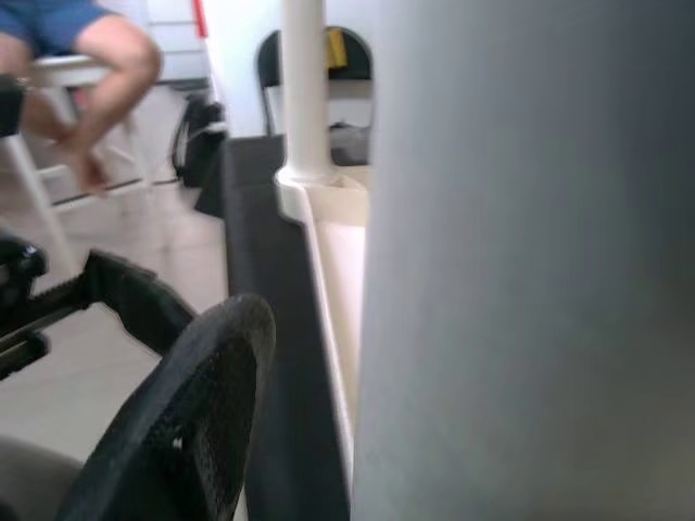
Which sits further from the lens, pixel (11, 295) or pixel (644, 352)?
pixel (11, 295)
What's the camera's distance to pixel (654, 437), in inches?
3.2
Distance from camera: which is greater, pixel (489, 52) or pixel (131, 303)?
pixel (131, 303)
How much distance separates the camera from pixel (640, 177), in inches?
2.8
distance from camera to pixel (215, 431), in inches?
2.6
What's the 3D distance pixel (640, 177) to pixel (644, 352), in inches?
1.2
